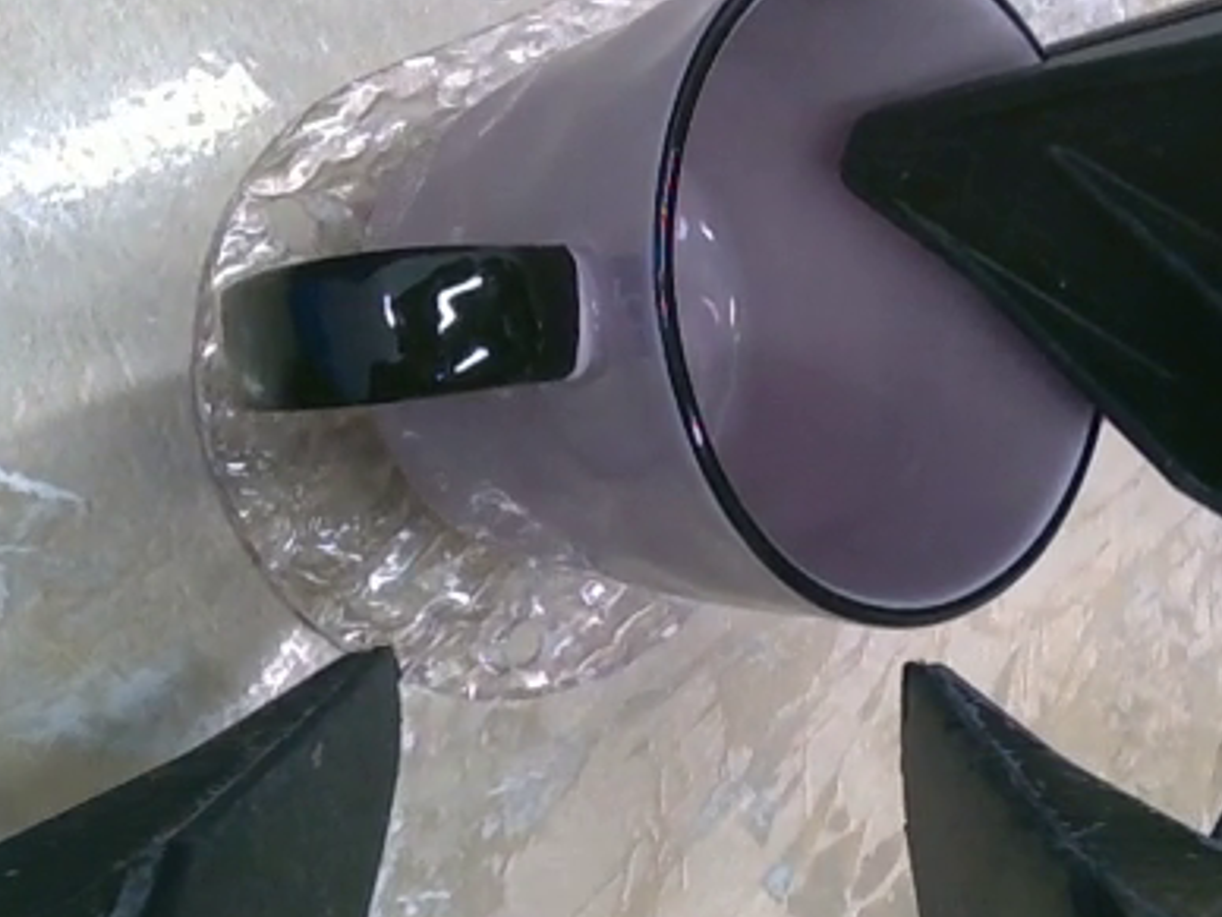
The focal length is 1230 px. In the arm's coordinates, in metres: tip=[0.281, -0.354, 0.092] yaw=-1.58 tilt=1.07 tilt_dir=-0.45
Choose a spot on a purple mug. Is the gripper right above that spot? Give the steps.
Purple mug: at (647, 354)
Spot straight below the gripper: (369, 657)
Gap right in the picture ≈ -0.010 m (measured parallel to the ground, though from here the point appears right of the landing spot)
Gap up in the picture ≈ 0.038 m
Picture right, in the arm's axes = (cos(yaw), sin(yaw)) = (cos(-1.58), sin(-1.58)) = (-0.009, -1.000)
Picture up, in the arm's axes = (-sin(yaw), cos(yaw)) = (1.000, -0.009)
Move = gap right * picture right + gap up * picture up = -0.010 * (-0.009, -1.000) + 0.038 * (1.000, -0.009) = (0.038, 0.010) m
New position = tip + move = (0.281, -0.354) + (0.038, 0.010) = (0.319, -0.344) m
Length of the move = sqrt(0.038^2 + 0.010^2) = 0.039 m
Lined up (within 0.02 m)? 0.039 >= 0.02, so no
